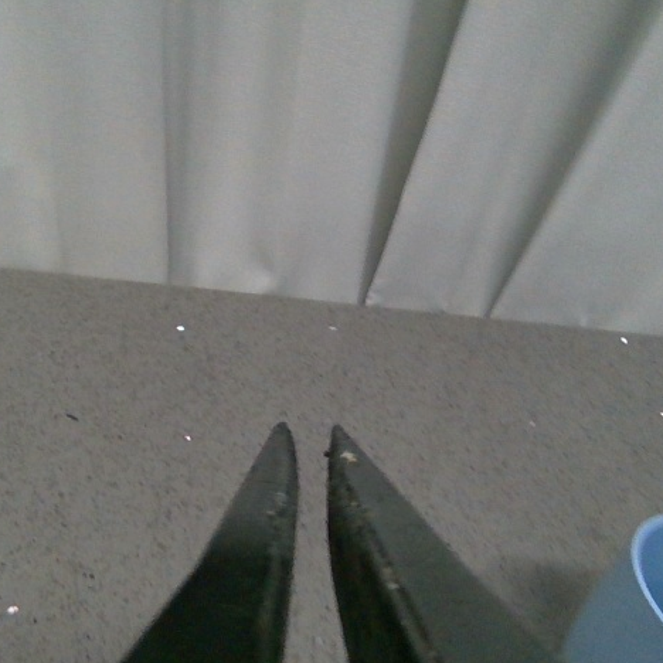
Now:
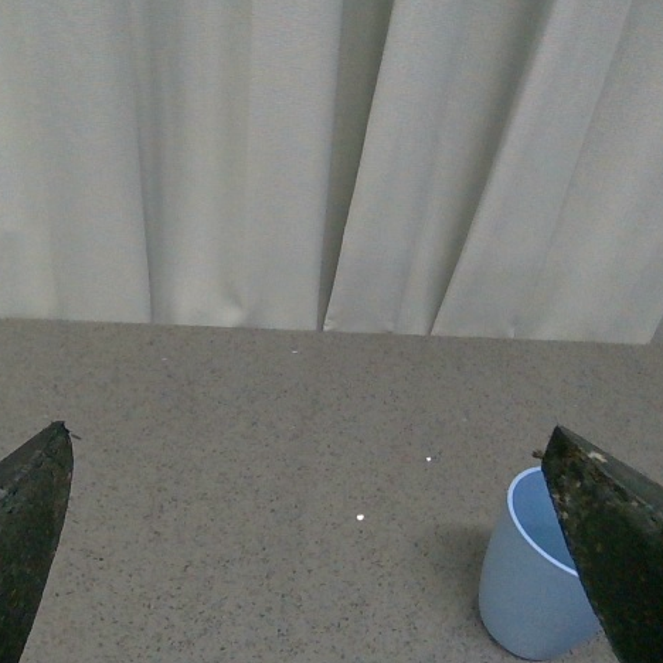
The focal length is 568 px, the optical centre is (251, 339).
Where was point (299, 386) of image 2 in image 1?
[337, 370]
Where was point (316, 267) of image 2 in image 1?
[365, 230]
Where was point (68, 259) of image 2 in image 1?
[75, 205]
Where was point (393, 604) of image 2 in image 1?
hidden
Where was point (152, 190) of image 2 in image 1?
[177, 126]
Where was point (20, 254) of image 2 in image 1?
[19, 195]
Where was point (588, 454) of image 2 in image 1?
on the gripper
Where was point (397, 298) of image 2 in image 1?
[456, 273]
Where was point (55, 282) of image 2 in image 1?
[60, 230]
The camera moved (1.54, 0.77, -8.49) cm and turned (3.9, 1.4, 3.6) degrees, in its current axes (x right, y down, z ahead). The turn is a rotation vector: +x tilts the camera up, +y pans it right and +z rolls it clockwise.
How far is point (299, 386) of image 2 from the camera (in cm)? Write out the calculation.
Same point in image 1: (337, 370)
Lens distortion: small
Corrected for the turn = (337, 370) rotated by (-3.9, -1.4, -3.6) degrees = (326, 404)
Disparity in x = 326 − 299 = 27 px
Pixels from centre = 326 − 251 = 75 px
Depth = (focal length × move right − pixels from centre × move ahead) ÷ disparity = (568 × 1.54 − 75 × (-8.49)) ÷ 27 = (874.72 − (-636.75)) ÷ 27 = 1511.47 ÷ 27 = 56.0 cm
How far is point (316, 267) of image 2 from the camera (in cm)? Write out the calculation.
Same point in image 1: (365, 230)
Lens distortion: small
Corrected for the turn = (365, 230) rotated by (-3.9, -1.4, -3.6) degrees = (344, 264)
Disparity in x = 344 − 316 = 28 px
Pixels from centre = 344 − 251 = 93 px
Depth = (focal length × move right − pixels from centre × move ahead) ÷ disparity = (568 × 1.54 − 93 × (-8.49)) ÷ 28 = (874.72 − (-789.57)) ÷ 28 = 1664.29 ÷ 28 = 59.4 cm
